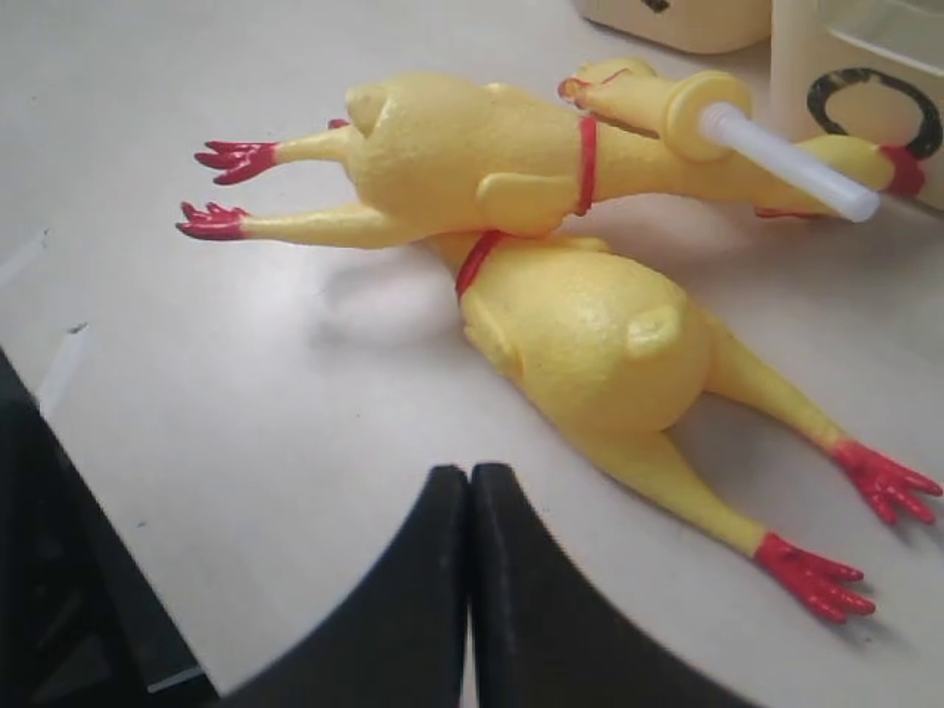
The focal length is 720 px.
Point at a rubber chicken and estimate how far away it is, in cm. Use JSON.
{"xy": [444, 154], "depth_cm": 33.2}
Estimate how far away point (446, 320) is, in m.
0.414
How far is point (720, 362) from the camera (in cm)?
33.5
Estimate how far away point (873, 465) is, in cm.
30.6
